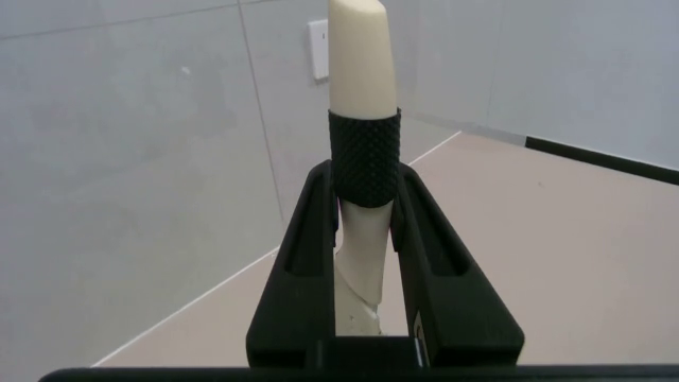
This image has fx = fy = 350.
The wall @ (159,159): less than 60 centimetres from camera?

Yes.

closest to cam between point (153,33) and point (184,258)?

Point (153,33).

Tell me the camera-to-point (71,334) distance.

~44.7 centimetres.

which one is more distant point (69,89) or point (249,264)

Point (249,264).

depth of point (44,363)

~43.3 centimetres.

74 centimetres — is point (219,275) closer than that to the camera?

Yes.

